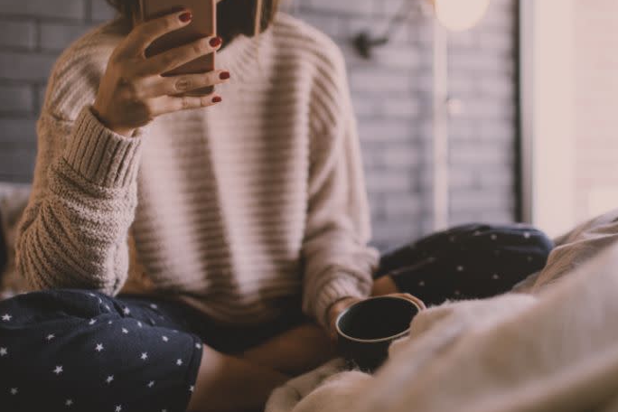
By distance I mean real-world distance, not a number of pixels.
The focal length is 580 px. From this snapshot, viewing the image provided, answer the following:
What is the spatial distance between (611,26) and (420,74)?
996mm

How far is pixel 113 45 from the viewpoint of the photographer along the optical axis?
37.4 inches

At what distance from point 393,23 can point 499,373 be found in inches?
76.7

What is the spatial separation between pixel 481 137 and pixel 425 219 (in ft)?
1.37

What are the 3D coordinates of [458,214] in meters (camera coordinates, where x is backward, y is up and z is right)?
(-2.29, -0.03, 0.60)

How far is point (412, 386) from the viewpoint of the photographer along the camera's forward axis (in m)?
0.33

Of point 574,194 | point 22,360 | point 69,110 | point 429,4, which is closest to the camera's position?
point 22,360

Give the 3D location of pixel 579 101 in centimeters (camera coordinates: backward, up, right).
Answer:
(-246, 45, 116)

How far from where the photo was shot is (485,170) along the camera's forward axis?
91.7 inches

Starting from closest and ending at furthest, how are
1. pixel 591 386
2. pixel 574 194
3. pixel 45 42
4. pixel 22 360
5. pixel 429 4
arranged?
pixel 591 386 < pixel 22 360 < pixel 45 42 < pixel 429 4 < pixel 574 194

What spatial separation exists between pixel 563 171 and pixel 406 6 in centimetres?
95

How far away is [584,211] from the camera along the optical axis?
254cm

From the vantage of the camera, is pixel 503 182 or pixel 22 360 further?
pixel 503 182

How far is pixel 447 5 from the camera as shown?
1.81 metres

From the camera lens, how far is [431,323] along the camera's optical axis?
18.7 inches

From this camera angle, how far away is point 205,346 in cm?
79

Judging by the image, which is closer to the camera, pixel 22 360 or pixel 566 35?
pixel 22 360

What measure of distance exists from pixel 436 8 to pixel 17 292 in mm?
1462

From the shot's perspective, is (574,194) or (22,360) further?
(574,194)

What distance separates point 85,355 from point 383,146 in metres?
1.61

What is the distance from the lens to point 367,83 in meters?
2.09

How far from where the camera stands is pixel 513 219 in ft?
7.89

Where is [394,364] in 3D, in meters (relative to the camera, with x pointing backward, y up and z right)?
(-0.37, -0.10, 0.05)
